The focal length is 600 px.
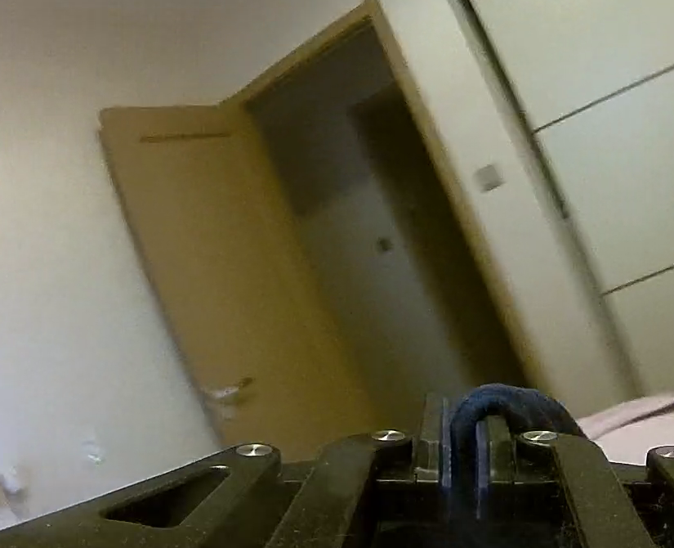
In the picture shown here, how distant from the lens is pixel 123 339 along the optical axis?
1.992 m

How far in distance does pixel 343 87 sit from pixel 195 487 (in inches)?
112.68

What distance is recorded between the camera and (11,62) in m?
2.008

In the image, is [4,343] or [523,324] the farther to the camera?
[523,324]

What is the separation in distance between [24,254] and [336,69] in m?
1.653

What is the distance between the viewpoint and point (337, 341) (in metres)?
2.710

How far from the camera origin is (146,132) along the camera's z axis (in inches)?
93.36

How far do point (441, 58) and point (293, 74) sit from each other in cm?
76.1

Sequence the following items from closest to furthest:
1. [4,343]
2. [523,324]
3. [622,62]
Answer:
[4,343] → [622,62] → [523,324]

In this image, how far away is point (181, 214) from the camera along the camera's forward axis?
92.18 inches

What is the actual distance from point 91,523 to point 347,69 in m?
2.847

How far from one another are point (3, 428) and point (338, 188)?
2054 mm

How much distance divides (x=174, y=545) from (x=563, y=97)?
220.4 cm

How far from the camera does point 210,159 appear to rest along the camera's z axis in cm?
258.0

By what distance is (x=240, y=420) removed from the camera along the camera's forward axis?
2.138 meters

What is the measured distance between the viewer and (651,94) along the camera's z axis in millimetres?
1830

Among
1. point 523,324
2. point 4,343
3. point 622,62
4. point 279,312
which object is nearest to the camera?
point 4,343

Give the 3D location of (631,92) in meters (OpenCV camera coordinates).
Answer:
(1.009, -0.641, 1.867)

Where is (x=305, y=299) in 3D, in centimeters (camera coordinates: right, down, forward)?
(-13.9, 11.3, 268.3)

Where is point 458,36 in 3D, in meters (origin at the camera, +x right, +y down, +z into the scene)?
(0.442, -0.912, 2.161)

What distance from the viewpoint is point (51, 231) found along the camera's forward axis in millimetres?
1931

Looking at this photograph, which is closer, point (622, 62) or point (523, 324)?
point (622, 62)

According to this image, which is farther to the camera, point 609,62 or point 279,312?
point 279,312
